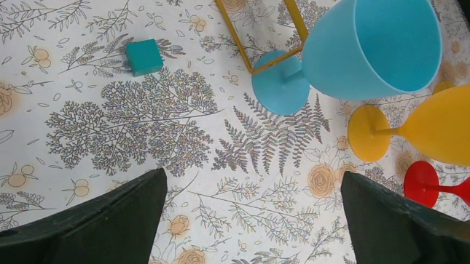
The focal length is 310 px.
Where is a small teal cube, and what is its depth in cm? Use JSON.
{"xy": [141, 50], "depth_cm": 27.4}
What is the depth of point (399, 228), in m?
0.091
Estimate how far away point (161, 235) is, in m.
0.297
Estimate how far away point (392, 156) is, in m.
0.432
